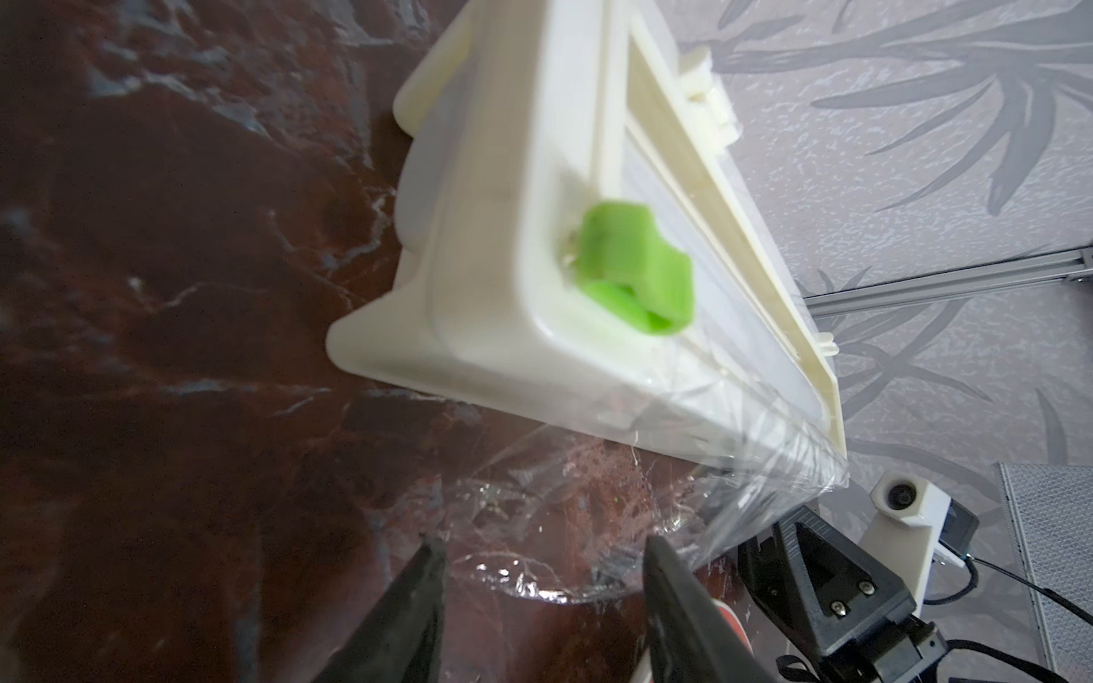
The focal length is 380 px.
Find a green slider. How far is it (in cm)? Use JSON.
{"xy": [632, 268], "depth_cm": 4.7}
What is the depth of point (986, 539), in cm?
55.4
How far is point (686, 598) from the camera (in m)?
0.073
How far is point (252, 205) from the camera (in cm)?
9.1
